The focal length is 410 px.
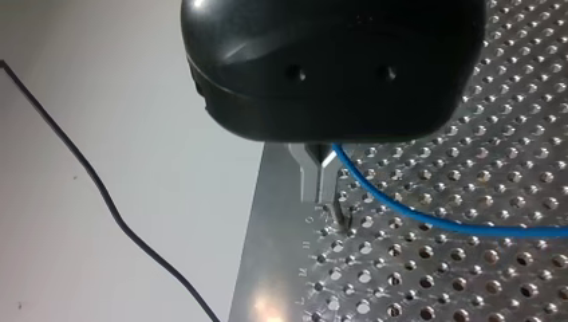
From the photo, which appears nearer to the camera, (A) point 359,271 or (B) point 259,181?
(A) point 359,271

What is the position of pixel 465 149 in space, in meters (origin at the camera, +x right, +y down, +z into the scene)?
(0.134, -0.018, 0.309)

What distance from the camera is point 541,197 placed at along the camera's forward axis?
0.279 metres

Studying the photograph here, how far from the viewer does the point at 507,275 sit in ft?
0.853

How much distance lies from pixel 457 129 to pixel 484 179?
0.149ft

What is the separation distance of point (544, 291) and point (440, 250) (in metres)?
0.064

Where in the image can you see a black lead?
(103, 193)

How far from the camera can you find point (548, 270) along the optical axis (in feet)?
0.841

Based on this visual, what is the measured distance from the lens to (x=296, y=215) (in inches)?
12.37

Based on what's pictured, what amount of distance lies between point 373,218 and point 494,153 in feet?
0.335

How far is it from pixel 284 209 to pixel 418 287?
11.2 cm

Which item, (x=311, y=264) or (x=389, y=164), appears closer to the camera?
(x=311, y=264)

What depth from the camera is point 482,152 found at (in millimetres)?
305

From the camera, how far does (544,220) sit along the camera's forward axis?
271 mm

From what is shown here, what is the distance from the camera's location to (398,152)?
0.321 meters

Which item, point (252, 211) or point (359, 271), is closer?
point (359, 271)

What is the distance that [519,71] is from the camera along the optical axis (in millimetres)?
332

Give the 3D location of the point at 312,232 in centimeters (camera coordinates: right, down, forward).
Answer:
(1.8, 4.4, 30.4)
